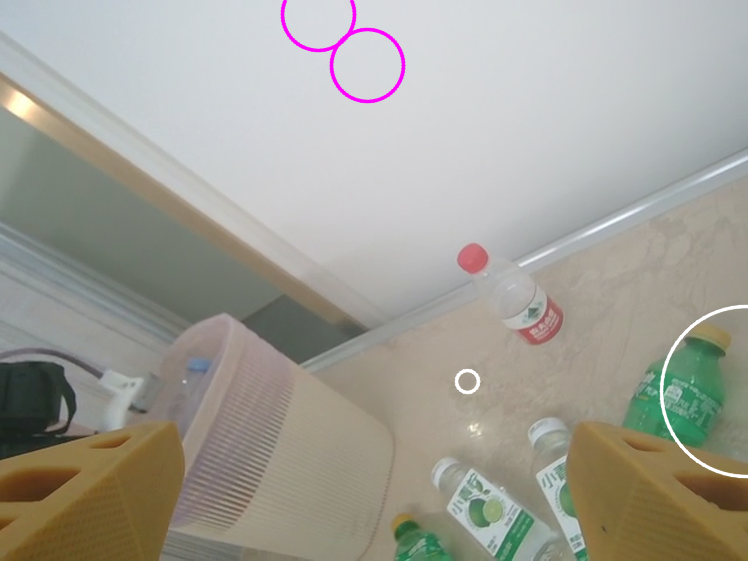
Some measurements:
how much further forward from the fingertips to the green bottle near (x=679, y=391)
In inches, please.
9.2 inches

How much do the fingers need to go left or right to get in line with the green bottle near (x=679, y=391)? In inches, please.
10.0 inches right

